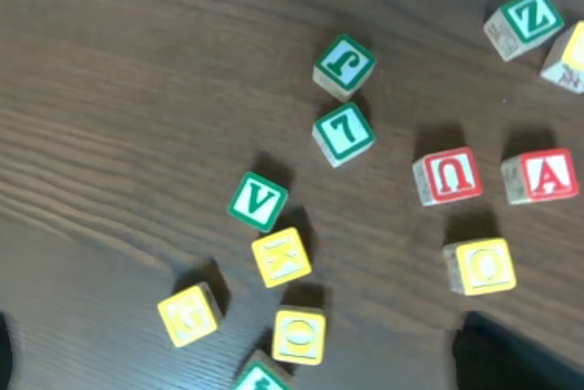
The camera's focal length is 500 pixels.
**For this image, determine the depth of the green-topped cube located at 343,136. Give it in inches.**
The camera is 12.7 inches from the green-topped cube located at 343,136.

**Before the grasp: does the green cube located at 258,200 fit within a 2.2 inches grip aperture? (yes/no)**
Yes.

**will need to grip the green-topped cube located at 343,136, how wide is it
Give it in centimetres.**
Approximately 3.3 centimetres.

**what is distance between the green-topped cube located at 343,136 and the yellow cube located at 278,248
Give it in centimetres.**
It comes to 8.2 centimetres.

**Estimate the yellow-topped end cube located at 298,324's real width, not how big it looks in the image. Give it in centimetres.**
Somewhere near 3.1 centimetres.

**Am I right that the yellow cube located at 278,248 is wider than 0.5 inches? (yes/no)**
Yes.

